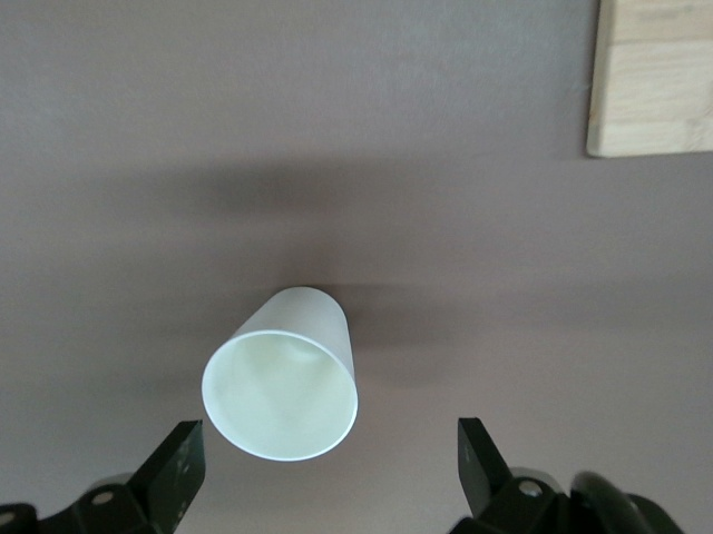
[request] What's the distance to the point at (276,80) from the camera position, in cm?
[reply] 23.1 centimetres
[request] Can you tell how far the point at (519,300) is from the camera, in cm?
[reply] 26.9 centimetres
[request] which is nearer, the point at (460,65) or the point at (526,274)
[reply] The point at (460,65)
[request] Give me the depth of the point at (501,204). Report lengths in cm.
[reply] 24.9 centimetres
